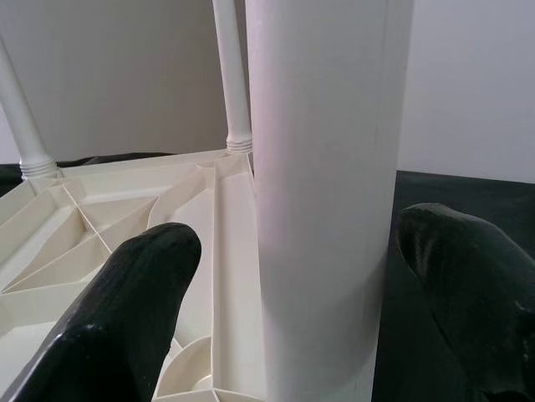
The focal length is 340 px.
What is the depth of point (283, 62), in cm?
7.2
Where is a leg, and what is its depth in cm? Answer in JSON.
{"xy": [326, 192], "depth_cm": 7.9}
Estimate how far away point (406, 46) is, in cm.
7.5
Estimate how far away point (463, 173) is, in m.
0.377
